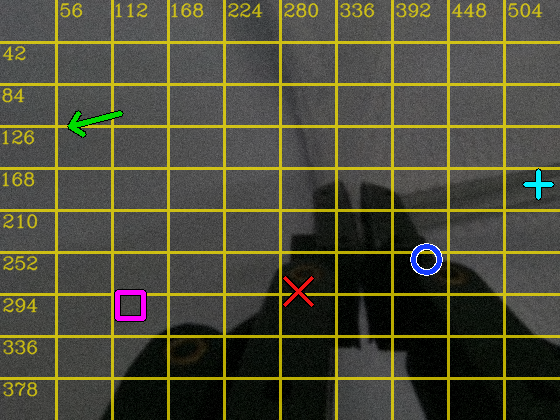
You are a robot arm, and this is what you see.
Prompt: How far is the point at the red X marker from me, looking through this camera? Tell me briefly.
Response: Looks like 7.0 centimetres.

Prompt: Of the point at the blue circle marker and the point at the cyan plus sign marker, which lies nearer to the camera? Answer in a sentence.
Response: The point at the blue circle marker is in front.

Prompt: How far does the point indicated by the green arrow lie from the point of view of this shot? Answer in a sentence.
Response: I'd say 12.9 centimetres.

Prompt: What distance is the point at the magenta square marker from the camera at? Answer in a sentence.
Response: Its depth is about 11.3 centimetres.

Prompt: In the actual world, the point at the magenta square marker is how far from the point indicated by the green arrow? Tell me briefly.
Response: Straight line: 6.2 centimetres.

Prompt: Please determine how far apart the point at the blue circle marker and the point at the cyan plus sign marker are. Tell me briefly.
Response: Approximately 17.0 centimetres.

